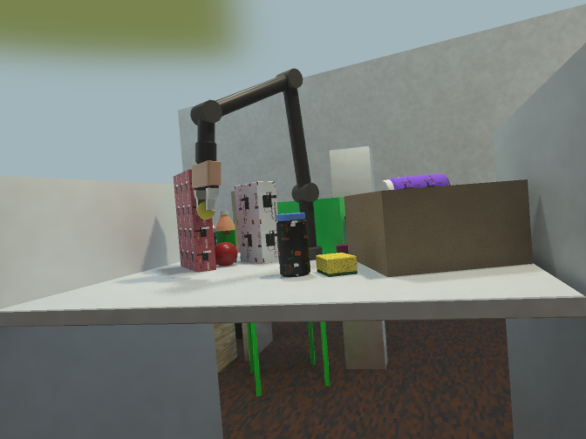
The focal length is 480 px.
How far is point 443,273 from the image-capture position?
3.086ft

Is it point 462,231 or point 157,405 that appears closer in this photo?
point 462,231

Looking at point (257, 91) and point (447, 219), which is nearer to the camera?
point (447, 219)

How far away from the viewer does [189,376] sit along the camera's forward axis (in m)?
1.623

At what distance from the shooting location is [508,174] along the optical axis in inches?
50.84

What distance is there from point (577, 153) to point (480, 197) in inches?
10.60

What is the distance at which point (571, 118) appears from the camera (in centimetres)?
71.2

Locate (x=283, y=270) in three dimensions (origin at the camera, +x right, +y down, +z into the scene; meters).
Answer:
(-0.020, 0.111, 1.055)

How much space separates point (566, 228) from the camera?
0.781 m

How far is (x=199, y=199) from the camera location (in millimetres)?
1172

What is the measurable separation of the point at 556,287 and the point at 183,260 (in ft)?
3.287

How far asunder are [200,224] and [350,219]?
39.7 cm

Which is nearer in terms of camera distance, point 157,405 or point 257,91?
point 257,91

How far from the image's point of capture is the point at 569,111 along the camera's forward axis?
2.355ft

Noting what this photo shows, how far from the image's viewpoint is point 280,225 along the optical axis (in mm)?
1052

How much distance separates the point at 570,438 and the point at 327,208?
82.5cm

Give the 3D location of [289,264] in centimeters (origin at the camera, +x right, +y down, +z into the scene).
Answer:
(-0.6, 9.7, 104.5)

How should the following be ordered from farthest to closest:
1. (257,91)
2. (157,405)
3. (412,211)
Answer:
(157,405) → (257,91) → (412,211)

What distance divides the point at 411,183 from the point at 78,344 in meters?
0.859

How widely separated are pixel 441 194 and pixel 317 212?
54.8 cm

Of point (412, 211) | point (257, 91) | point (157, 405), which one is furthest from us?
point (157, 405)

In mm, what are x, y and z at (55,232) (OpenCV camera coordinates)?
(-530, 28, 1092)

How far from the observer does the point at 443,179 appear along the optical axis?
1.126 m
